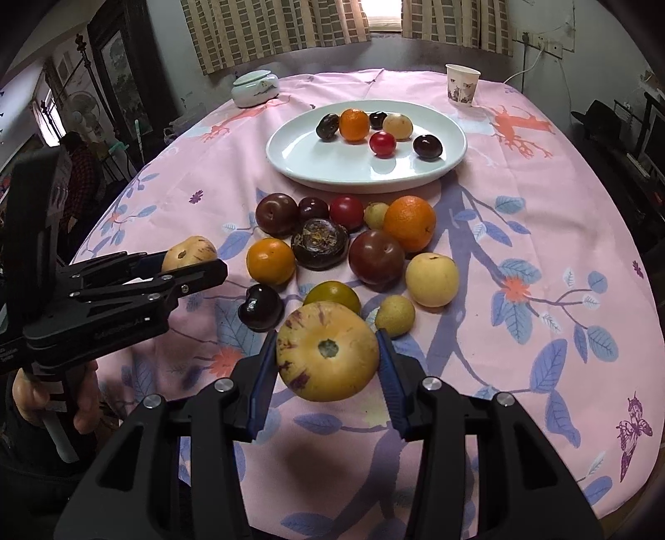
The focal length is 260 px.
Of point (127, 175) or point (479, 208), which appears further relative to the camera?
point (127, 175)

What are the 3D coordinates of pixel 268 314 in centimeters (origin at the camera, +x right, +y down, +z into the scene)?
(-4.3, 3.0, 17.6)

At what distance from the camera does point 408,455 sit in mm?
104

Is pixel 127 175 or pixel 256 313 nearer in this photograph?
pixel 256 313

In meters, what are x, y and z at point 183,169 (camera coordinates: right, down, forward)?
(-0.269, -0.189, 0.391)

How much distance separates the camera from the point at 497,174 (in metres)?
0.243

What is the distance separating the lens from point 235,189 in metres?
0.308

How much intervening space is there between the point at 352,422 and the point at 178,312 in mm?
178

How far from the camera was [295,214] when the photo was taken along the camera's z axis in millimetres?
227

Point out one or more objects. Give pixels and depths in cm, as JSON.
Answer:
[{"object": "purple-streaked pepino melon", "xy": [327, 351], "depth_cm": 9.9}, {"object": "paper cup", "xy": [461, 85], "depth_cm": 34.6}, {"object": "dark plum", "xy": [376, 256], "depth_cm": 17.1}, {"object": "lidded ceramic jar", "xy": [254, 88], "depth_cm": 51.9}]

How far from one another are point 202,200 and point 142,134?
1.658 meters

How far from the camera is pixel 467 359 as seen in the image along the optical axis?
0.147 metres

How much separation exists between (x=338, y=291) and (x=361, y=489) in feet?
0.394

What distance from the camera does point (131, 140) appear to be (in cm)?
125.3

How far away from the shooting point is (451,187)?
0.800 feet

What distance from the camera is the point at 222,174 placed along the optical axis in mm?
343

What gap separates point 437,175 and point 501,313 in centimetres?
14.1

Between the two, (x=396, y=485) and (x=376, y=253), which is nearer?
(x=396, y=485)
